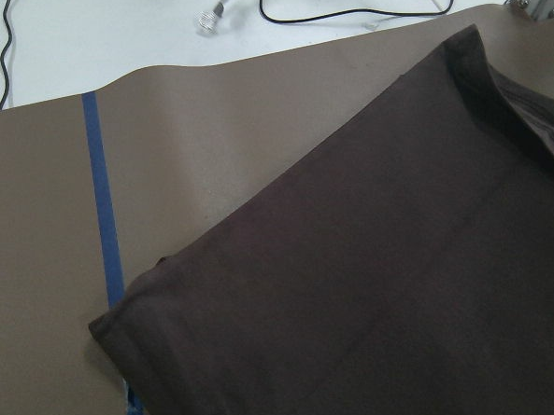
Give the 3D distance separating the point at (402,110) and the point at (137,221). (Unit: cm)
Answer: about 20.6 centimeters
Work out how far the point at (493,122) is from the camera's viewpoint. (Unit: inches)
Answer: about 12.6 inches
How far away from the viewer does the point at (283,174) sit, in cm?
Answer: about 29.6 centimeters
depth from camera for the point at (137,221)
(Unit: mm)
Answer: about 276 millimeters
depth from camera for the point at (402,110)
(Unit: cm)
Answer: about 32.7 centimeters
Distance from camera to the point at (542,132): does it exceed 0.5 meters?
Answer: no
